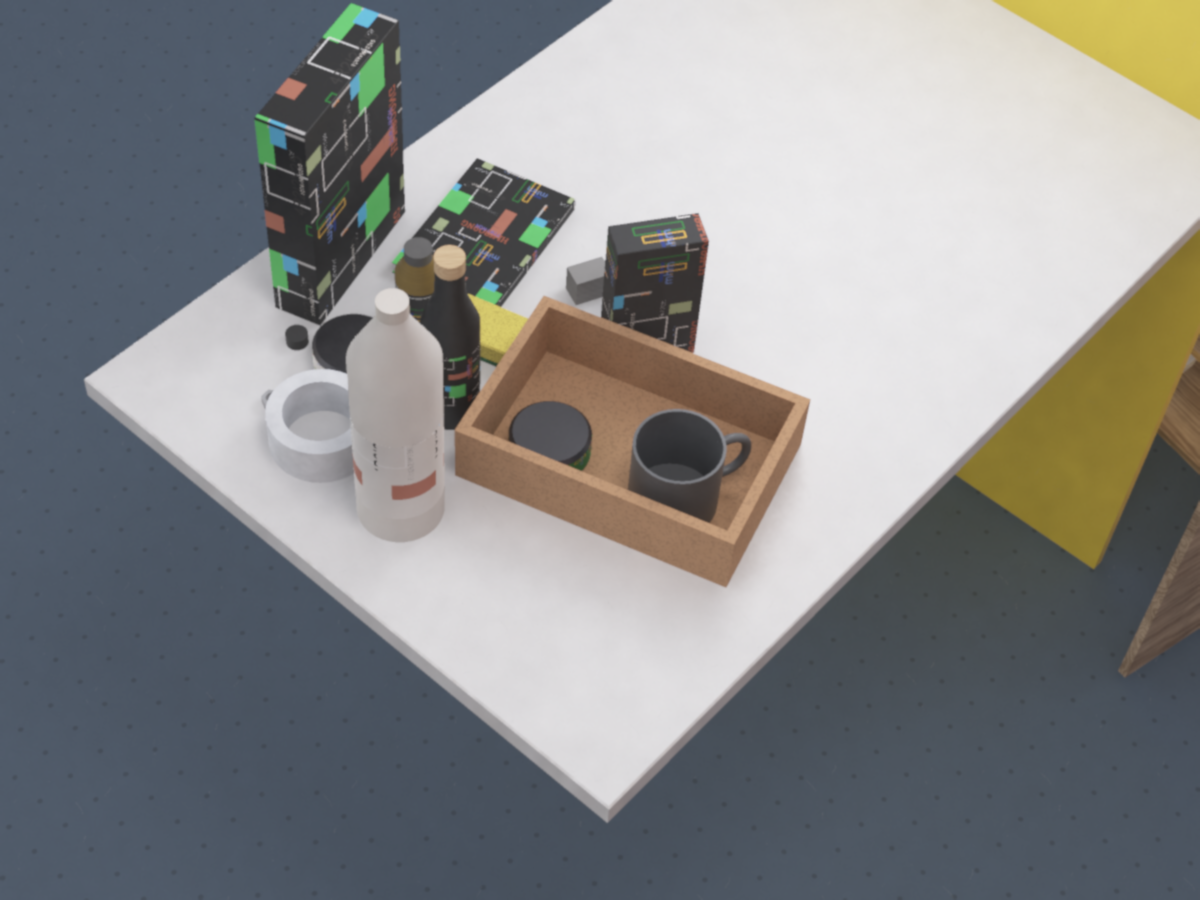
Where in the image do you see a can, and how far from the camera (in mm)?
(553, 432), 2103 mm

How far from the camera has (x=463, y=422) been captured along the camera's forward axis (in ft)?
6.750

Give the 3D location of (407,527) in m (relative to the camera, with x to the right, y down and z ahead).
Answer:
(-0.189, 0.076, 2.039)

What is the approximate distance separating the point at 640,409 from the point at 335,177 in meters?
0.394

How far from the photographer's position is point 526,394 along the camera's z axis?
217.5cm

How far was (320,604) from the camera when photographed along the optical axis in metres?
3.026

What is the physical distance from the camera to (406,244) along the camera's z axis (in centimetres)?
214.3

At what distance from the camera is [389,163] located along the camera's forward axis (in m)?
2.228

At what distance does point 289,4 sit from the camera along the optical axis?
3806 mm

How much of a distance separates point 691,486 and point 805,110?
2.125ft

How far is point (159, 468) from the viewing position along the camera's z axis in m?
3.159

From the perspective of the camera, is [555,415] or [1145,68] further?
[1145,68]

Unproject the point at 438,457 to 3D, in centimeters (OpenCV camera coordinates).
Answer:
(-15.4, 0.7, 198.8)

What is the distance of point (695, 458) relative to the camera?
2107 millimetres

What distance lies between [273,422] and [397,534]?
17.2 centimetres

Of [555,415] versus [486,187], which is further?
[486,187]

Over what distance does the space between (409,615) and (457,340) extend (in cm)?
27.2

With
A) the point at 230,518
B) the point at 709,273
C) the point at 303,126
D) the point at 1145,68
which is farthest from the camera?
the point at 230,518

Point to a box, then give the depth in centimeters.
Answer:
(333, 162), 208.8 centimeters
